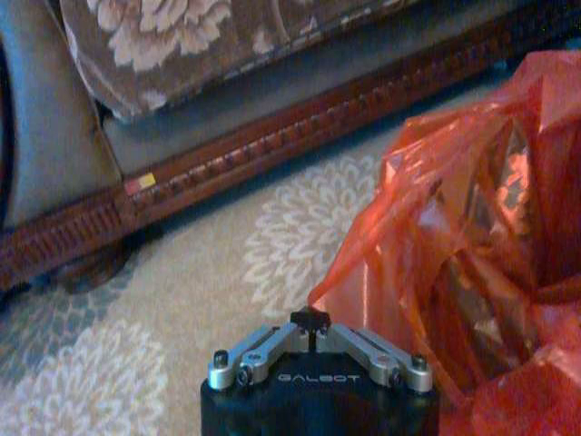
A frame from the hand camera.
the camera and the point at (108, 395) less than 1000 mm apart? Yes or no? yes
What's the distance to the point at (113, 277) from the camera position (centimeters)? It's 66.8 cm away.
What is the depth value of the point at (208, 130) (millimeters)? Around 609 mm.
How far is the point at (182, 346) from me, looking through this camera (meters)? It's about 0.508 m away.
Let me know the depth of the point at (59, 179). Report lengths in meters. 0.540 m or so.
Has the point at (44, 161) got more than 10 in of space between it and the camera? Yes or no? yes
